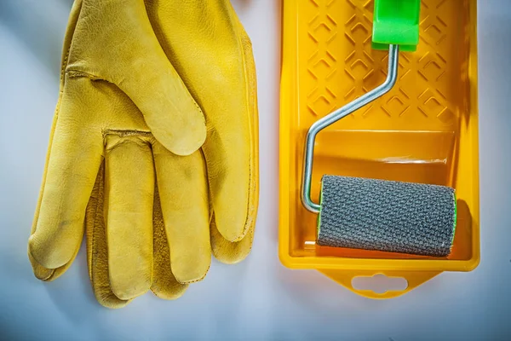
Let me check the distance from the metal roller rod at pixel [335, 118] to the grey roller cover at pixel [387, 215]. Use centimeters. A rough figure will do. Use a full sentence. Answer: A string stretched from the metal roller rod at pixel [335, 118] to the grey roller cover at pixel [387, 215] would measure 8 cm.
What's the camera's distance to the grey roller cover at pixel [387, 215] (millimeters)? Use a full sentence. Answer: The distance from the camera to the grey roller cover at pixel [387, 215] is 486 mm.
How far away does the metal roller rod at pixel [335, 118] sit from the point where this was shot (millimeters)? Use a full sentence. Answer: From the viewpoint of this photo, the metal roller rod at pixel [335, 118] is 493 mm away.
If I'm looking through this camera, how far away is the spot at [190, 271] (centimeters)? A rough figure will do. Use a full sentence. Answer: From where the picture was taken, the spot at [190, 271] is about 50 cm away.
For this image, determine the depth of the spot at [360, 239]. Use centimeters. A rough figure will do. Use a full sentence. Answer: Measured from the camera, the spot at [360, 239] is 49 cm away.
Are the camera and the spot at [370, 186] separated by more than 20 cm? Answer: Yep.
